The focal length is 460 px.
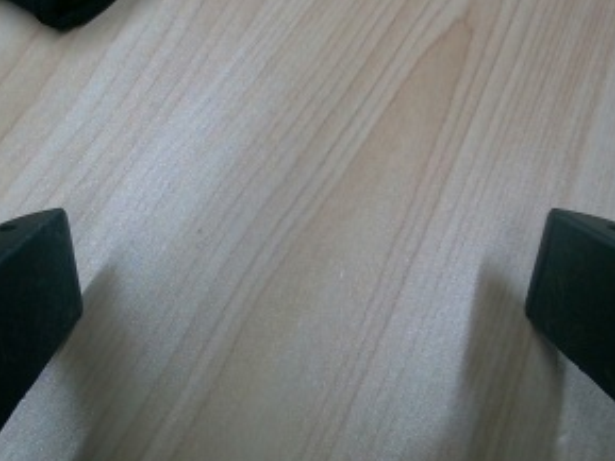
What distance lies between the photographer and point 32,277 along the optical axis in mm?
69

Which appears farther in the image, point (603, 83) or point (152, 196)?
point (603, 83)

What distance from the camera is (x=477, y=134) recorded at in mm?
116

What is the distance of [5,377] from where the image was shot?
0.062 m

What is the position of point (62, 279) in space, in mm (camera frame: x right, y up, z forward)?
(-42, -8, 77)

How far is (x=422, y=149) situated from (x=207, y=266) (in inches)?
2.27

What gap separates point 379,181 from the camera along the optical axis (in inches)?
4.27

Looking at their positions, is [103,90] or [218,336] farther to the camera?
[103,90]

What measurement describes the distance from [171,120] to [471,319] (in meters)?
0.082

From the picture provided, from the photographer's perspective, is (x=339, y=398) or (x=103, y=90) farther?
(x=103, y=90)

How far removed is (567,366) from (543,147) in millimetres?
52

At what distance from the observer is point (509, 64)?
0.413 feet

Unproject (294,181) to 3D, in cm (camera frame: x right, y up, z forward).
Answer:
(-0.3, 1.1, 10.7)

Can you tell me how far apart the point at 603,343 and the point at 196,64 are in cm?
10.5

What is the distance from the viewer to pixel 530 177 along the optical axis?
4.42 inches

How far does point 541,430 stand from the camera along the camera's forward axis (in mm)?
90

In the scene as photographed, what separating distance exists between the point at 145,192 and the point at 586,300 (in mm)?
88

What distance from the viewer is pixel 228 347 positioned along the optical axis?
3.59 inches

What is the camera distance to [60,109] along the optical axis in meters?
0.110

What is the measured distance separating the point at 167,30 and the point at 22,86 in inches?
1.57

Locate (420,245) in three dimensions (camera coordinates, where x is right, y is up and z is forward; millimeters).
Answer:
(24, -3, 103)
